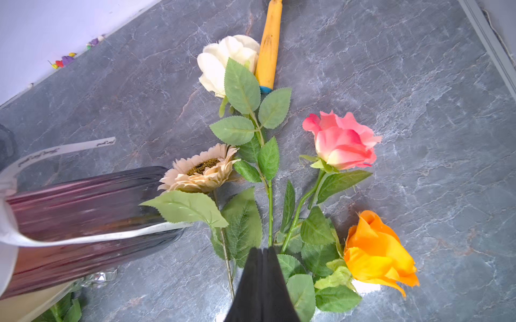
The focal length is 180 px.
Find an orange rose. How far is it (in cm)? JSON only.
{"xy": [379, 260], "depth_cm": 16.3}
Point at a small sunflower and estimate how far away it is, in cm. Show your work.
Pixel: (194, 180)
Endpoints: (158, 189), (234, 159)
Size in the image = √((234 - 158)² + (189 - 159)²) = 82 px
Real size ≈ 9.0 cm
Distance from the camera = focal length × real size / size in the image = 180 × 9.0 / 82 = 19.8 cm
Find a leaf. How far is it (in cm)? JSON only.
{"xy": [275, 105], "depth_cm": 20.8}
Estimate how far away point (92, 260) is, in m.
0.152
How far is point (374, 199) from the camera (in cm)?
21.0
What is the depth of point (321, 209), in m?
0.223
